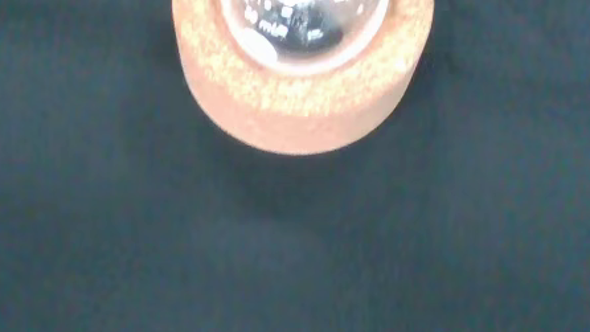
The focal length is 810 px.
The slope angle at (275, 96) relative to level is 6°.
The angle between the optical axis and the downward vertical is 20°.
